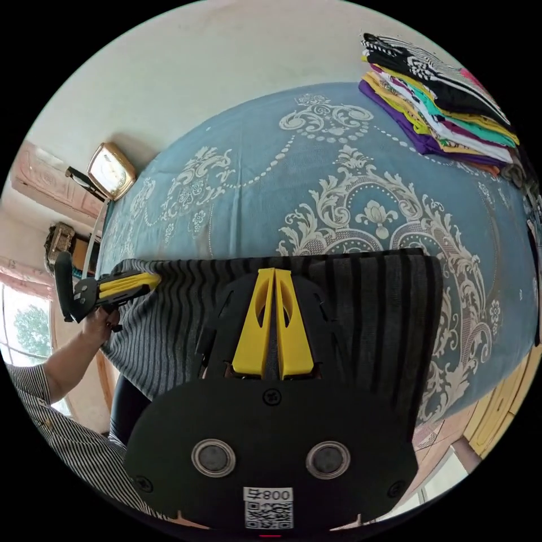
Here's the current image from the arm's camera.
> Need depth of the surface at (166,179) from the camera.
0.499 m
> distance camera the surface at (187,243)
0.356 m
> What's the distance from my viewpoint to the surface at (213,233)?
0.330 m
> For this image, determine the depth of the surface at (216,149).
0.417 m
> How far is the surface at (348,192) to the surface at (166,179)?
0.681 m
